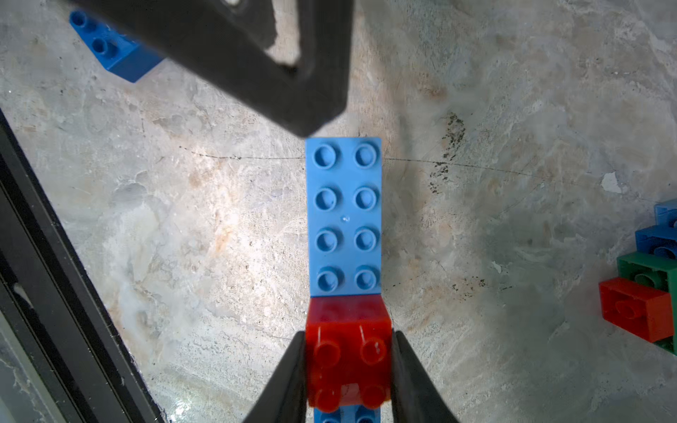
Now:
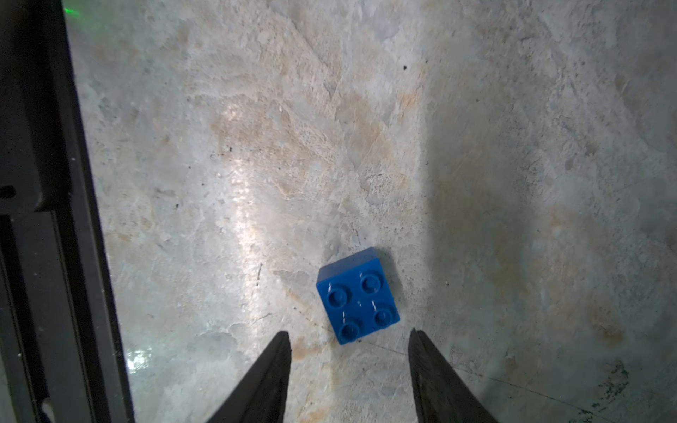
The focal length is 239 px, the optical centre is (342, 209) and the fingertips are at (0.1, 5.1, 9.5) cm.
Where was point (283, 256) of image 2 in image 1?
[157, 107]
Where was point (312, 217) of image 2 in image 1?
[169, 70]
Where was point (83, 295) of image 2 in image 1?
[12, 183]
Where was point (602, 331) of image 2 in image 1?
[428, 93]
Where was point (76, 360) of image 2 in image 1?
[24, 238]
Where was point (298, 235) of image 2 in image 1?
[161, 86]
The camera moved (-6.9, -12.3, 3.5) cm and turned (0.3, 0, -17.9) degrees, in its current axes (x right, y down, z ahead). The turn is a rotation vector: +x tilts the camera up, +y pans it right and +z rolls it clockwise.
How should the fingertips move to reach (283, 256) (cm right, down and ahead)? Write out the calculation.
Match in image 1: (157, 107)
Lens distortion: small
Without the rotation = (157, 107) rotated by (-0.3, 0, 17.9) degrees = (198, 57)
Shift in y = 57 − 256 = -199 px
Pixels from centre = 57 − 209 = -152 px
Depth = (focal length × move down − pixels from centre × move ahead) ÷ shift = (239 × (-12.3) − (-152) × 3.5) ÷ (-199) = (-2939.7 − (-532)) ÷ (-199) = -2407.7 ÷ (-199) = 12.1 cm
Right of the camera ≈ -3.0 cm
Down from the camera ≈ 2.2 cm
Offset = (right, down, depth) − fingertips = (-3.0, 2.2, 12.1) − (0.1, 5.1, 9.5) = (-3.1, -2.9, 2.6) cm
Between the fingers? no
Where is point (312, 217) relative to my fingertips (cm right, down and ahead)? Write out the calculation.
Match in image 1: (169, 70)
Lens distortion: small
Without the rotation = (169, 70) rotated by (-0.3, 0, 17.9) degrees = (220, 25)
Shift in y = 25 − 217 = -192 px
Pixels from centre = 25 − 209 = -184 px
Depth = (focal length × move down − pixels from centre × move ahead) ÷ shift = (239 × (-12.3) − (-184) × 3.5) ÷ (-192) = (-2939.7 − (-644)) ÷ (-192) = -2295.7 ÷ (-192) = 12.0 cm
Right of the camera = (x − centre x) × depth ÷ focal length = (312 − 342) × 12.0 ÷ 239 = -1.5 cm
Down from the camera = (y − centre y) × depth ÷ focal length = (217 − 209) × 12.0 ÷ 239 = 0.4 cm
Offset = (right, down, depth) − fingertips = (-1.5, 0.4, 12.0) − (0.1, 5.1, 9.5) = (-1.6, -4.7, 2.5) cm
Between the fingers? no
